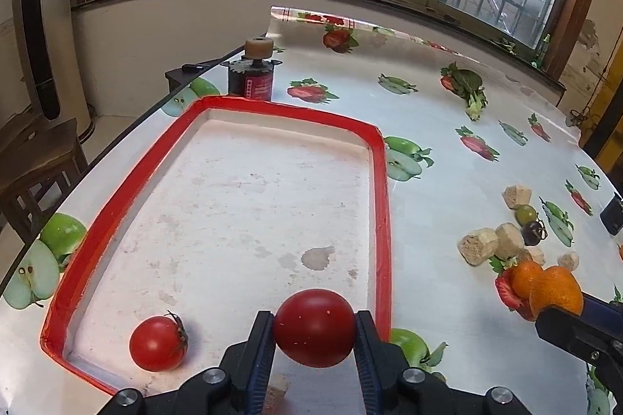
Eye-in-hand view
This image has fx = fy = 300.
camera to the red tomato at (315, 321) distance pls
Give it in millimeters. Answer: It's about 106 mm away.
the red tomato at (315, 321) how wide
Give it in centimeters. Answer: The red tomato at (315, 321): about 3.1 cm.
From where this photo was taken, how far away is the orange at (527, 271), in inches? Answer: Depth: 8.5 in.
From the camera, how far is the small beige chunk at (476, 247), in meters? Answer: 0.234 m, roughly.
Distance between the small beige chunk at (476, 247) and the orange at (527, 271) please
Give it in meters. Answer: Around 0.056 m.
